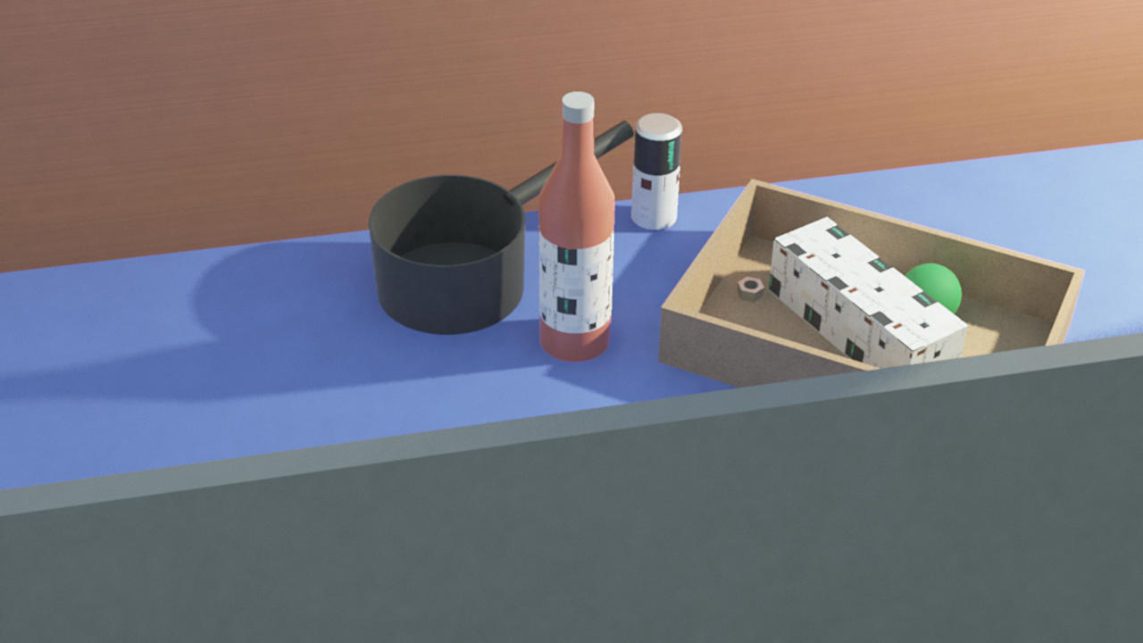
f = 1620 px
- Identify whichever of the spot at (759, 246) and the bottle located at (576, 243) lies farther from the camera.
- the spot at (759, 246)
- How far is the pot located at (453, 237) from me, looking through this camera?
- roughly 1.87 meters
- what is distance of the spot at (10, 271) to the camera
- roughly 2.00 meters
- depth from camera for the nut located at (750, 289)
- roughly 1.79 meters
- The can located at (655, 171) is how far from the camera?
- roughly 1.84 meters
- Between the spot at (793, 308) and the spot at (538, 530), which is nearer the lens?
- the spot at (538, 530)
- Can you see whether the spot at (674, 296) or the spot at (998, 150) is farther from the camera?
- the spot at (998, 150)
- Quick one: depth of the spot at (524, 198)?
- roughly 1.80 meters
